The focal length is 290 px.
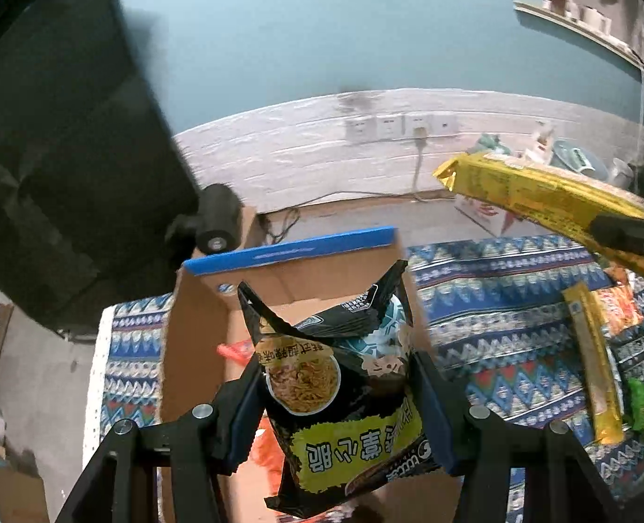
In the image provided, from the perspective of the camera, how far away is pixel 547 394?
22.9cm

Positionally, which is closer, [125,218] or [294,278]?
[294,278]

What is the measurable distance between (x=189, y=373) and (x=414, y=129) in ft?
2.738

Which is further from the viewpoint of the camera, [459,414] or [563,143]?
[563,143]

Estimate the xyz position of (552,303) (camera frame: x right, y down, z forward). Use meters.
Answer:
(0.317, 0.052, 0.300)

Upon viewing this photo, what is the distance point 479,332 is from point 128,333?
504 mm

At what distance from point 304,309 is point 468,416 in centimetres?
29.6

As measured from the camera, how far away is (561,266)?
320 millimetres

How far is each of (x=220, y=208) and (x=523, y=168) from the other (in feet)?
2.632

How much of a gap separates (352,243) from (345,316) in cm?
17.5

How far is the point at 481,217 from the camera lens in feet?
2.651

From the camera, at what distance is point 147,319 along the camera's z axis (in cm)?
38.3

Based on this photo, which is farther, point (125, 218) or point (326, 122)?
point (326, 122)

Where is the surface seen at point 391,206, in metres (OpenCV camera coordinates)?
(0.240, -0.196, 0.975)

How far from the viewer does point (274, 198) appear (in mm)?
965

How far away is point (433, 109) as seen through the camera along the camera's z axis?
710 mm

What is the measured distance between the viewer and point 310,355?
90mm

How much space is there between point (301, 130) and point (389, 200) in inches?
15.70

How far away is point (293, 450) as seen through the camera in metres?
0.084

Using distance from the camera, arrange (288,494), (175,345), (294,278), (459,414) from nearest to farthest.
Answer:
(459,414)
(288,494)
(175,345)
(294,278)

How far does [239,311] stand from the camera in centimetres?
36.7

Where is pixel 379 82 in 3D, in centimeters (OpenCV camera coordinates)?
(14.6, -48.8, 65.9)

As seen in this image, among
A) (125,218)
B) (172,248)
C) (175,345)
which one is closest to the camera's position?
(175,345)
